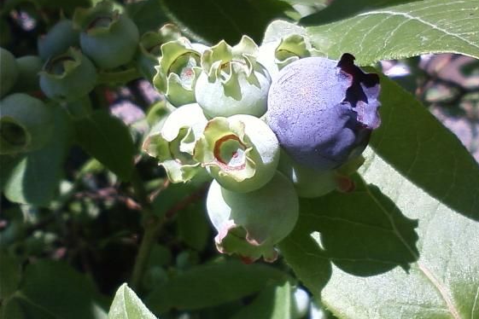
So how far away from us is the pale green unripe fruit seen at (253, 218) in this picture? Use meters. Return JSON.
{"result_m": 0.147}

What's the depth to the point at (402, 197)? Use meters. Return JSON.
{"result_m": 0.165}

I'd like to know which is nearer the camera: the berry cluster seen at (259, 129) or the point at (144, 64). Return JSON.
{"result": "berry cluster seen at (259, 129)"}

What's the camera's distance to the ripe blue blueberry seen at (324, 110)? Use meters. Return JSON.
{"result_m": 0.142}

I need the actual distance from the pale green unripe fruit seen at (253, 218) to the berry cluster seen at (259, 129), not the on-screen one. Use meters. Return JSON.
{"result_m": 0.012}

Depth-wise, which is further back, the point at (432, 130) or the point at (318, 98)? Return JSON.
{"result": "point at (432, 130)"}

